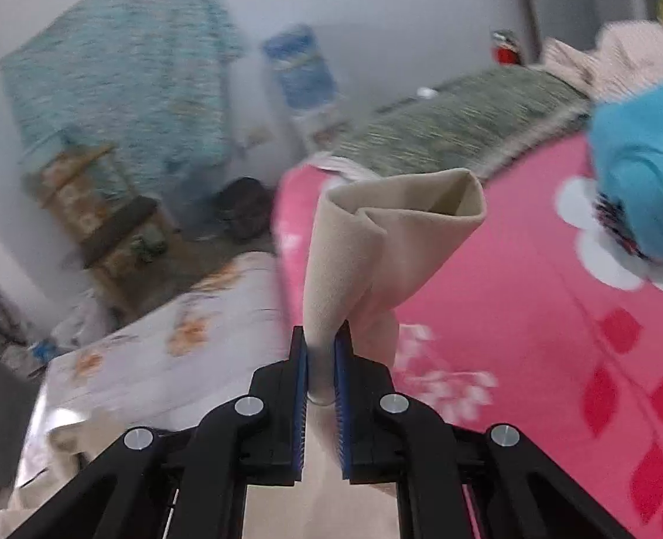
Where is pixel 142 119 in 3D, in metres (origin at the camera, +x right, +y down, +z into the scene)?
(-0.976, -0.769, 1.565)

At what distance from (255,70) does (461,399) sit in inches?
69.72

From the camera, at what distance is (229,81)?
5.173ft

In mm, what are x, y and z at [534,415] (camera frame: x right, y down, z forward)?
(163, 118, 240)

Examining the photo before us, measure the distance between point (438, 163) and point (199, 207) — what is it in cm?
155.3

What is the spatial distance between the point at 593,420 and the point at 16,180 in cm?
227.7

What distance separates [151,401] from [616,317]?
22.67 inches

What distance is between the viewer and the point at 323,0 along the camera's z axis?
4.627 ft

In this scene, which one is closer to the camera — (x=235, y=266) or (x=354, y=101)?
(x=235, y=266)

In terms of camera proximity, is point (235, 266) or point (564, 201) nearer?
point (564, 201)

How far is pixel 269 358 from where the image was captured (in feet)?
1.387

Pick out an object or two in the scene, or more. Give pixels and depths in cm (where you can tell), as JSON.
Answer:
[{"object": "pink blanket", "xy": [585, 360], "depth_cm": 25.1}, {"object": "cream sleeve", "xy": [380, 242]}]

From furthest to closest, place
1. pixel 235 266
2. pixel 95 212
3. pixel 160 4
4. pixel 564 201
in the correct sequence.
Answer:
pixel 95 212, pixel 160 4, pixel 235 266, pixel 564 201

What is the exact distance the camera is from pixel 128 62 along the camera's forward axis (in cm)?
137.7

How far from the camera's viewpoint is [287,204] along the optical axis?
24.82 inches

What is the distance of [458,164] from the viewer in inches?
18.44

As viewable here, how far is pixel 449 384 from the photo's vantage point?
0.290 m

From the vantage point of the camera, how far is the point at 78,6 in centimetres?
110.2
